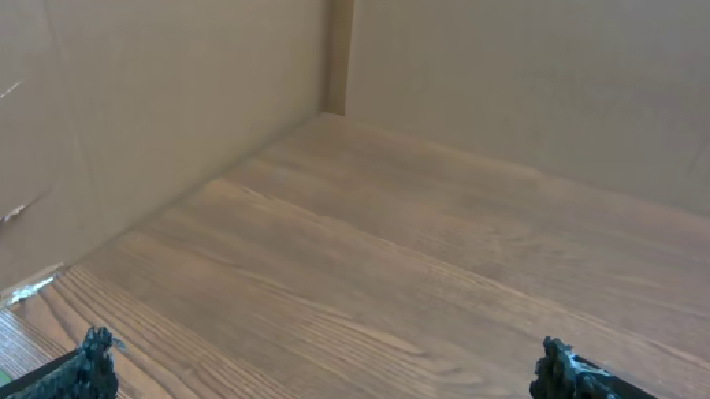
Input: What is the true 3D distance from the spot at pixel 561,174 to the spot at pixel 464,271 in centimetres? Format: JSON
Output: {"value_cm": 38.9}
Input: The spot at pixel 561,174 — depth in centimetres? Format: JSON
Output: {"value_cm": 88.9}
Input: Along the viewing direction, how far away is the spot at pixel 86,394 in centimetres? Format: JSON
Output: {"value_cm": 8.1}
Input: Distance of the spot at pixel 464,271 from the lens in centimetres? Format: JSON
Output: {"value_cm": 63.0}
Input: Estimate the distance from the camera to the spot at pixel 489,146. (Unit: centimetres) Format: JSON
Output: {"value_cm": 93.3}
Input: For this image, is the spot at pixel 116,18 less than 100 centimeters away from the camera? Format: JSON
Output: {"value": true}
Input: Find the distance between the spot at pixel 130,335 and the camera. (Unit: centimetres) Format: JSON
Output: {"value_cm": 49.3}
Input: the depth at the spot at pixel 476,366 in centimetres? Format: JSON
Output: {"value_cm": 49.6}
